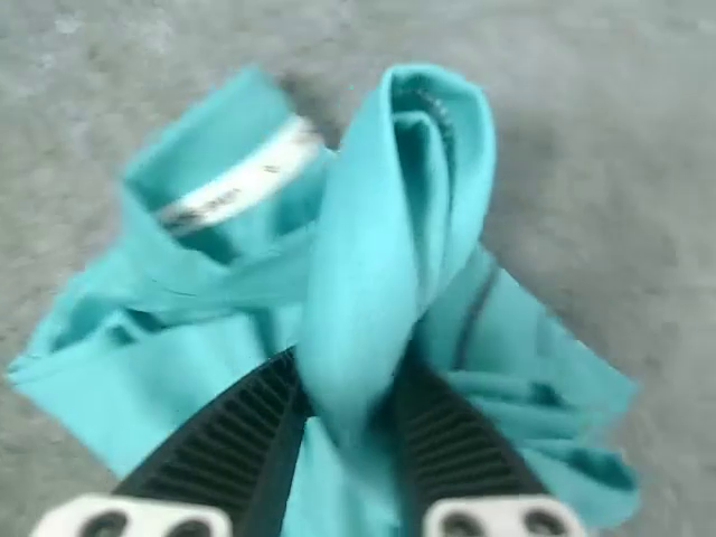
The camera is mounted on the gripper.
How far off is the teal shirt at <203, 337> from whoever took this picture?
159 mm
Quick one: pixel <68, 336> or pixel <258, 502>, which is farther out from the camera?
pixel <68, 336>
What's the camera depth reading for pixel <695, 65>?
184 mm
